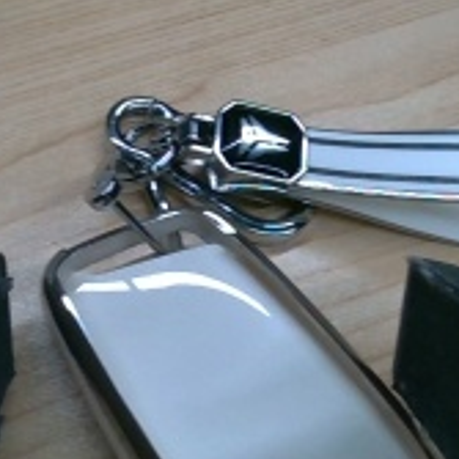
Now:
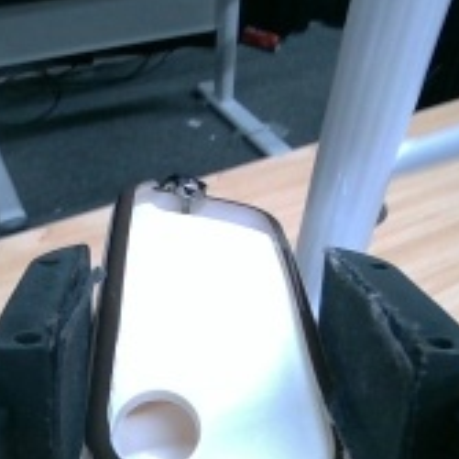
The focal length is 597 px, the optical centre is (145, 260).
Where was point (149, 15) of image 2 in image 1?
out of view
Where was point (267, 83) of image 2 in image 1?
out of view
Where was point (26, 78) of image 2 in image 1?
out of view
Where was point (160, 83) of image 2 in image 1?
out of view
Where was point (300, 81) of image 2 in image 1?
out of view
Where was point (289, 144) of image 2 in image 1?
out of view
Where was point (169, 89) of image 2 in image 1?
out of view
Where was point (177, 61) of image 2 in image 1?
out of view
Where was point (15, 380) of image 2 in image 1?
on the gripper
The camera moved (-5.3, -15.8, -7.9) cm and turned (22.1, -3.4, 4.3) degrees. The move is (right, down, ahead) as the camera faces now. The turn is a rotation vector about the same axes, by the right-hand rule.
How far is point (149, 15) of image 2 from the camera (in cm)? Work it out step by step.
Match in image 1: out of view, so can't triangulate
Estimated depth ≈ 162.0 cm
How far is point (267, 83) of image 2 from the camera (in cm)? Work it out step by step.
Match in image 1: out of view, so can't triangulate
Estimated depth ≈ 205.0 cm
